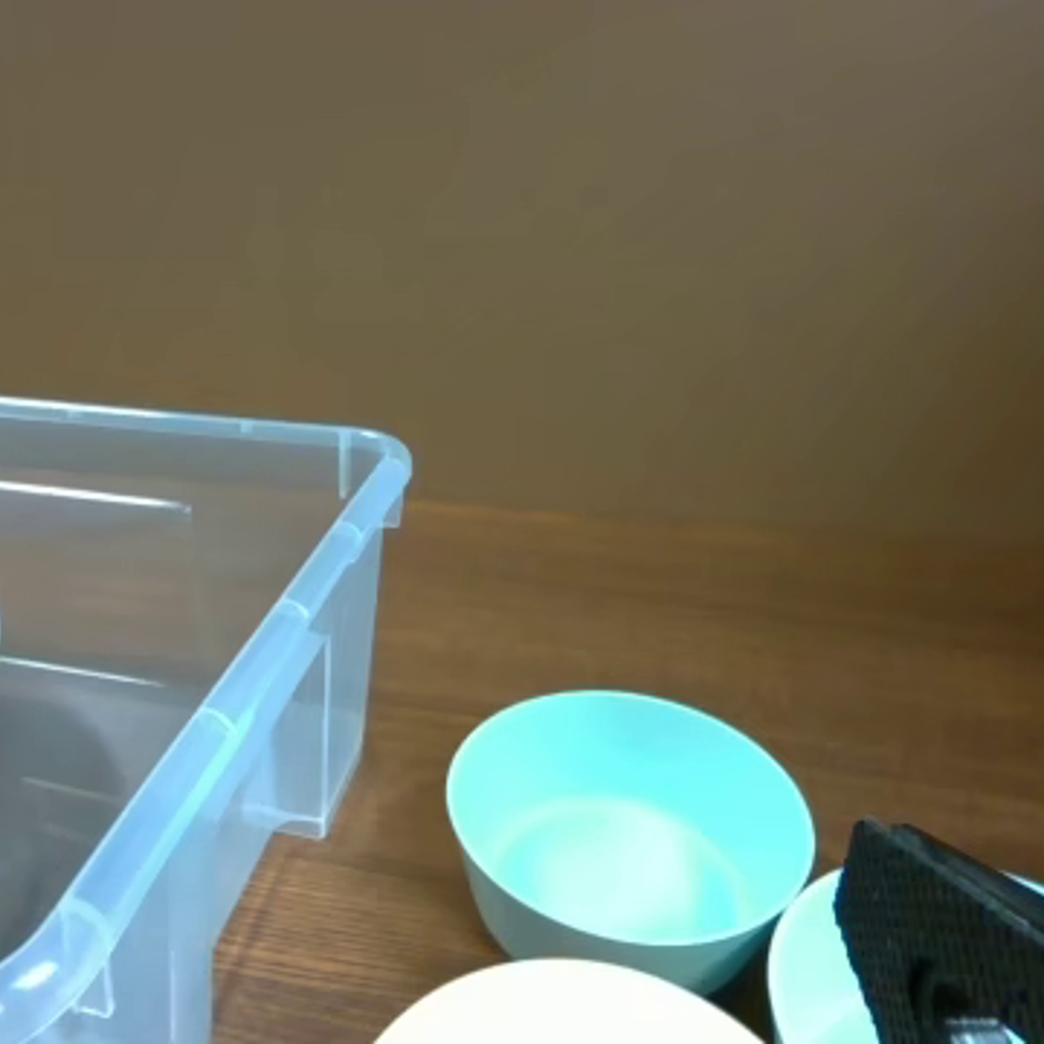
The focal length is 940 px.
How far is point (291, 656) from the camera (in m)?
0.241
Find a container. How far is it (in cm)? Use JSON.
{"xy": [169, 535], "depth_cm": 40.6}
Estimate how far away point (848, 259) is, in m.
0.542
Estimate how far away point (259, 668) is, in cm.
23.1
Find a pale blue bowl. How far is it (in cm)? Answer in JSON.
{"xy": [627, 810], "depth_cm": 36.3}
